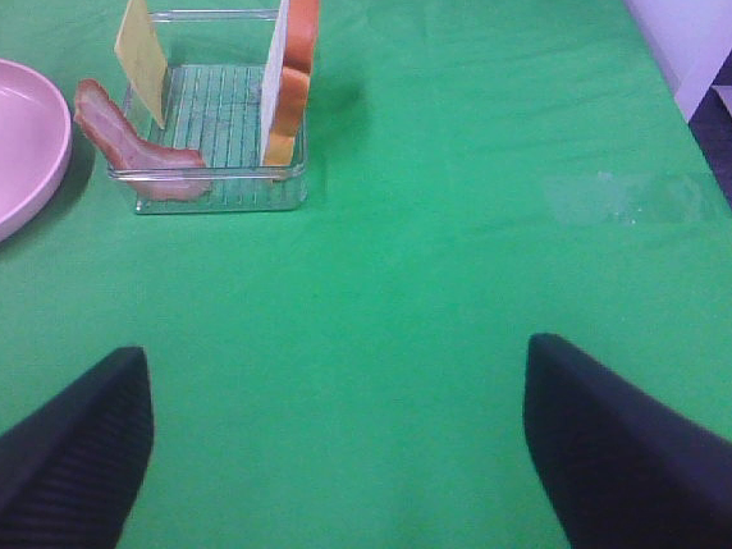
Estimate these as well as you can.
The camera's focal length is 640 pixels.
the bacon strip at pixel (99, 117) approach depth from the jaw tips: 12 in
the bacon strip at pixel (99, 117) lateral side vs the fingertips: Left
